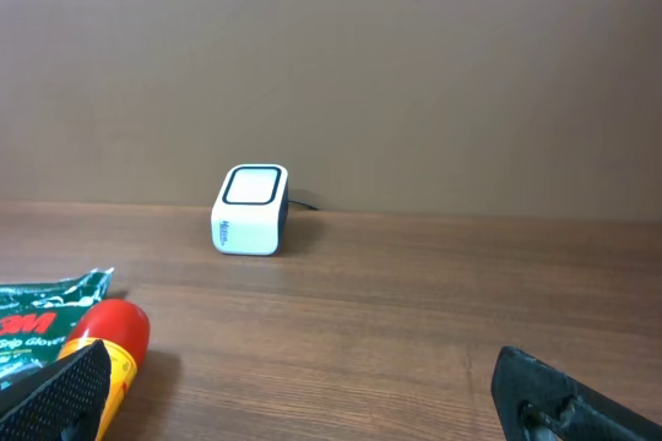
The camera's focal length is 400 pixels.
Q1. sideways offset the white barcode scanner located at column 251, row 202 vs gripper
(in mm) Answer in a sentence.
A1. Laterally, the white barcode scanner located at column 251, row 202 lies away from the gripper tips by 68 millimetres to the left.

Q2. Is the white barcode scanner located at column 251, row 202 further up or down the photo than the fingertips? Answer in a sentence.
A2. In the photo, the white barcode scanner located at column 251, row 202 appears further up.

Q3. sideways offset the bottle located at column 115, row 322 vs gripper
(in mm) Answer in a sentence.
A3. Laterally, the bottle located at column 115, row 322 lies away from the gripper tips by 151 millimetres to the left.

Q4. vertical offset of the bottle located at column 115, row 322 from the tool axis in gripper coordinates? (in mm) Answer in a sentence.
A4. The up/down move of the end effector in its own frame that lines it up with the bottle located at column 115, row 322 is 137 millimetres down.

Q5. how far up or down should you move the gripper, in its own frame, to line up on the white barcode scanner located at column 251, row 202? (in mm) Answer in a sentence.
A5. The gripper's vertical error to the white barcode scanner located at column 251, row 202, expressed in its own frame, is 126 millimetres down.

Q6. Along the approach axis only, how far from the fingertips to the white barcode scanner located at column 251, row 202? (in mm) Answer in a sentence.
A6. The forward distance from the fingertips along the gripper's pointing direction to the white barcode scanner located at column 251, row 202 is 412 millimetres.

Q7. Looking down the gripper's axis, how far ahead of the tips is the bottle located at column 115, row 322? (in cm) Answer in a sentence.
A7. The fingertips would draw level with the bottle located at column 115, row 322 after a forward move of 18.2 centimetres.

